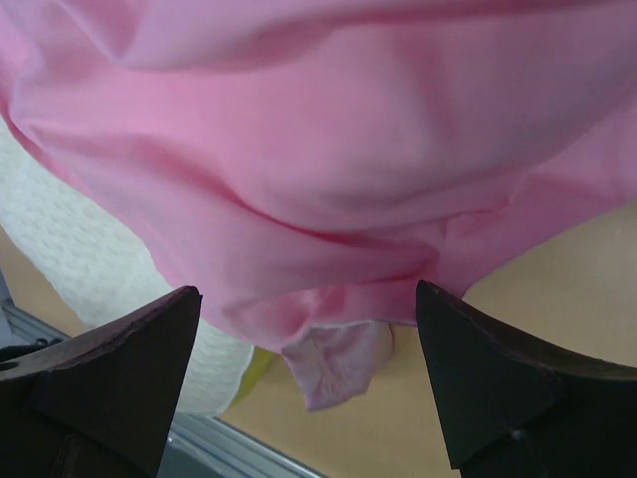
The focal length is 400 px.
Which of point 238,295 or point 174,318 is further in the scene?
point 238,295

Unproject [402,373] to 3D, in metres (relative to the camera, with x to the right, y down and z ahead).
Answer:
(0.058, 0.093, 0.277)

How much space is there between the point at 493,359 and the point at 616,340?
15.9 centimetres

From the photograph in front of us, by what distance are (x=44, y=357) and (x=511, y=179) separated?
15.5 centimetres

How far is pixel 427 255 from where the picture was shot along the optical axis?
0.17m

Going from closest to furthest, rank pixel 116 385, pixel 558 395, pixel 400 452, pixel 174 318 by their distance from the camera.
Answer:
1. pixel 558 395
2. pixel 116 385
3. pixel 174 318
4. pixel 400 452

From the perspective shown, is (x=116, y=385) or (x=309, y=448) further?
(x=309, y=448)

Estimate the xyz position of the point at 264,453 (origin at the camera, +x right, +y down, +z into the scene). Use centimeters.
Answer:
(-5.9, 22.4, 41.3)

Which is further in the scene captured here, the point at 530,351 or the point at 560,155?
the point at 560,155

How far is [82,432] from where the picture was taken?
76 millimetres

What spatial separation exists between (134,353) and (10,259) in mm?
728

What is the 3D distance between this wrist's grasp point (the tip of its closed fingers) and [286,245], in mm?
28

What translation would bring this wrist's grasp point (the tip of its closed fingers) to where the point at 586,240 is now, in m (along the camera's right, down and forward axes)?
(0.134, -0.020, 0.039)

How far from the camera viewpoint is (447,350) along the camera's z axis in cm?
11.4

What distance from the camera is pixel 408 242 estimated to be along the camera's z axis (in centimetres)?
16.6

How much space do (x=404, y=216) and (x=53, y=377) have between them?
126mm

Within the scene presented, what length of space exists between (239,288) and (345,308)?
50mm

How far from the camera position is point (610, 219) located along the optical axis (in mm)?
180

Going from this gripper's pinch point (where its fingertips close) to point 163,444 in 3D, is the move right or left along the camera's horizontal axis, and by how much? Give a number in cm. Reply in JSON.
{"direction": "left", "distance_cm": 4.2}

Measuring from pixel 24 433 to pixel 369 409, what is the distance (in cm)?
27.9

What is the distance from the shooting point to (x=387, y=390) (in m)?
0.29

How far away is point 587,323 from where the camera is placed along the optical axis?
0.656ft

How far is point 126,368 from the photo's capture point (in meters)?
0.09

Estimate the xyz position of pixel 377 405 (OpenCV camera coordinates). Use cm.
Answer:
(4.4, 12.6, 30.1)

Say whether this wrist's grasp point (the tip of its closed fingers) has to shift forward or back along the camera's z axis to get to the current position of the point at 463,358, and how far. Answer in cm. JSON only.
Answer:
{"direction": "back", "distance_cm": 4.8}

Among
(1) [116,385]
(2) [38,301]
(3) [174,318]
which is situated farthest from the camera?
(2) [38,301]

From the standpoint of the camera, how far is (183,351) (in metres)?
0.13
